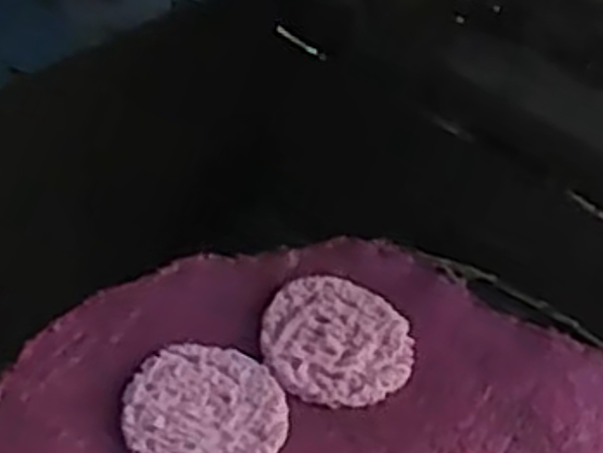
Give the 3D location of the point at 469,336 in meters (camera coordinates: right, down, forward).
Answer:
(0.089, 0.059, 0.600)

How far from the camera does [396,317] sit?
0.601m

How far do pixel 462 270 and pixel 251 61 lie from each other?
0.306m

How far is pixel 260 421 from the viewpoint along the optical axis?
544 millimetres

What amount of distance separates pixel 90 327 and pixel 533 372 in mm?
230

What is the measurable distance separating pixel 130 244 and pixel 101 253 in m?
0.029

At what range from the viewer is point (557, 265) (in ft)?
2.823

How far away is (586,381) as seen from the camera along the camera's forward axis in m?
0.582

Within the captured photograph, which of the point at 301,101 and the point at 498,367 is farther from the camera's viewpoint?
the point at 301,101

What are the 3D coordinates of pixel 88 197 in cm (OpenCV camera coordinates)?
(-15.7, -2.1, 81.1)

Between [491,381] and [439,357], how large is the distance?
2.9 centimetres

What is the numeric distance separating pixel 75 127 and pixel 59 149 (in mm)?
19

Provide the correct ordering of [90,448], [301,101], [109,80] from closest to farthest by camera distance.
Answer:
1. [90,448]
2. [109,80]
3. [301,101]

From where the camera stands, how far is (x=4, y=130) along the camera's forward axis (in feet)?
2.284

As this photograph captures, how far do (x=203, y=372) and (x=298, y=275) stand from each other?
0.085m

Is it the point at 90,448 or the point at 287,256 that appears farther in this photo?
the point at 287,256

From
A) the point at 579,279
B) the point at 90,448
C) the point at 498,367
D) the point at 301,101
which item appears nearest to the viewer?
the point at 90,448

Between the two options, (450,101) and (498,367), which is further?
(450,101)

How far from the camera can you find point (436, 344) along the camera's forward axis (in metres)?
0.594

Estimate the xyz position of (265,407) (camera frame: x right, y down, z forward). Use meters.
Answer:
(-0.018, 0.090, 0.550)

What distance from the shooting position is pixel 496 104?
923 millimetres

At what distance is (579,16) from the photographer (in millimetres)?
912

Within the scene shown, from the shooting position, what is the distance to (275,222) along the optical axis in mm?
959
